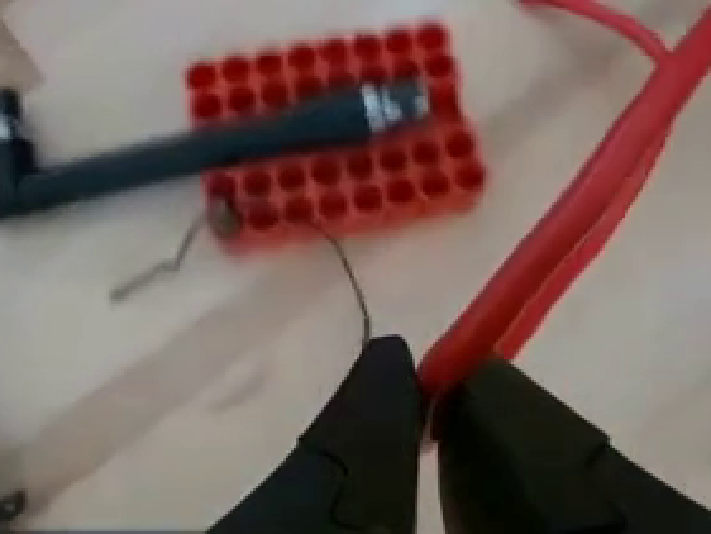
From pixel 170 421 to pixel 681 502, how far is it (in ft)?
0.467

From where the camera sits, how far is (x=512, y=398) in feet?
0.276

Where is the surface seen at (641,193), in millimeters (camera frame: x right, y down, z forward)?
(71, -18, 205)

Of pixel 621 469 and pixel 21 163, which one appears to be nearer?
pixel 621 469

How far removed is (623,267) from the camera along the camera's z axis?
201 mm

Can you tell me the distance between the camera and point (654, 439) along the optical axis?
19.2 centimetres

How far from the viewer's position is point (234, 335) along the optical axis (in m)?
0.193

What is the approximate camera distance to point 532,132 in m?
0.207

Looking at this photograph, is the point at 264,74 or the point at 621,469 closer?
the point at 621,469

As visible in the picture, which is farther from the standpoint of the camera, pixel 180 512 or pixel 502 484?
pixel 180 512

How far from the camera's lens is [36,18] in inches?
8.19

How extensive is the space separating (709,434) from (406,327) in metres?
0.074

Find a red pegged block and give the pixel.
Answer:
[388,186]

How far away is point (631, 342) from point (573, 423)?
127 mm

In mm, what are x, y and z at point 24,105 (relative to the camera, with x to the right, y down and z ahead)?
(-84, -41, 203)

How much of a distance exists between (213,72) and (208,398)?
77 millimetres

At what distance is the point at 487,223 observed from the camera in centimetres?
20.2

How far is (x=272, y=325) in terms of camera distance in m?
0.194
